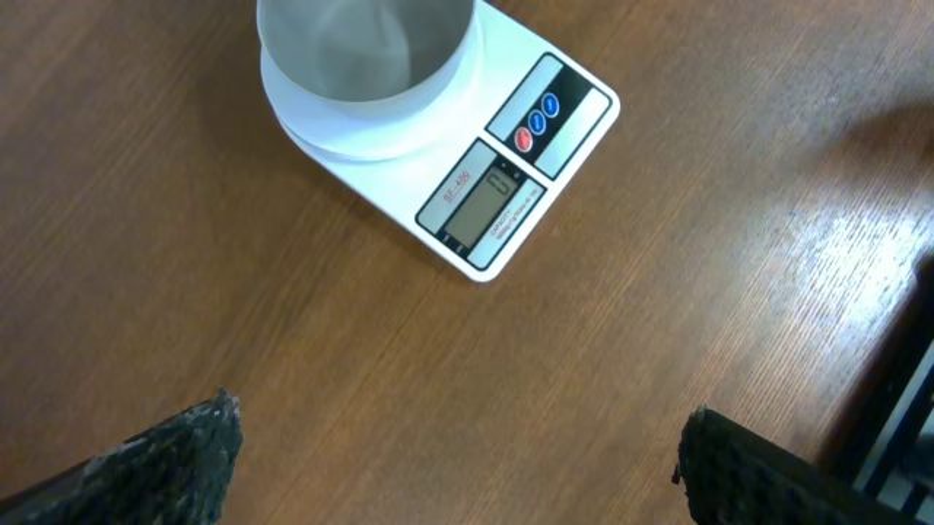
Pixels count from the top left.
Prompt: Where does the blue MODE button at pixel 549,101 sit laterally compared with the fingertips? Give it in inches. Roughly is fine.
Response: right 2

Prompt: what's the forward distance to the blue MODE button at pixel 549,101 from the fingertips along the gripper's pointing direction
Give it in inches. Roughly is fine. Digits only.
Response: 10

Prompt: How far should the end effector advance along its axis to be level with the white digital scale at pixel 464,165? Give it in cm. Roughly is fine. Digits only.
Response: 23

